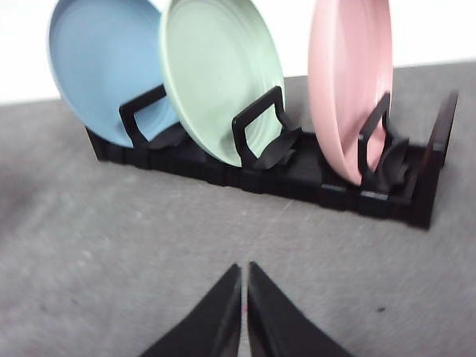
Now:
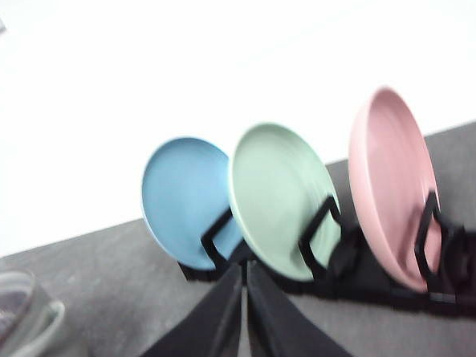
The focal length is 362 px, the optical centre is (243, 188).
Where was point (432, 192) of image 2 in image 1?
[387, 94]
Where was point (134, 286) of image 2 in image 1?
[33, 159]
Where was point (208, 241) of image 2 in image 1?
[128, 114]
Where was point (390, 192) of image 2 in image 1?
[345, 82]
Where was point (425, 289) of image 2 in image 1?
[359, 182]
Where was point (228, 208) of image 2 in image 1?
[159, 84]
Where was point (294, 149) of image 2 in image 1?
[250, 26]
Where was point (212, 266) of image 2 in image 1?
[129, 145]
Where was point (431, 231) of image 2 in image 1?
[374, 138]
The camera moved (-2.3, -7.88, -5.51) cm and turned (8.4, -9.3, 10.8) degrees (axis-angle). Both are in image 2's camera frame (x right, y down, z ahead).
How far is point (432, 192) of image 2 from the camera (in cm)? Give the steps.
Match in image 1: (387, 94)
Lens distortion: small
Corrected for the turn = (387, 94) rotated by (-8.4, 9.3, -10.8) degrees = (437, 112)
Parallax in y = 112 - 192 = -80 px
Pixels from centre = 112 - 188 = -76 px
Depth = (focal length * move down - pixels from centre * move ahead) / parallax = (362 * (-7.88) - (-76) * (-5.51)) / (-80) = (-2852.56 - 418.76) / (-80) = -3271.32 / (-80) = 40.9 cm
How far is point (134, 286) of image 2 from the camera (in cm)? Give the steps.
Match in image 1: (33, 159)
Lens distortion: small
Corrected for the turn = (33, 159) rotated by (-8.4, 9.3, -10.8) degrees = (107, 244)
Parallax in y = 244 - 286 = -42 px
Pixels from centre = 244 - 188 = 56 px
Depth = (focal length * move down - pixels from centre * move ahead) / parallax = (362 * (-7.88) - 56 * (-5.51)) / (-42) = (-2852.56 - (-308.56)) / (-42) = -2544 / (-42) = 60.6 cm
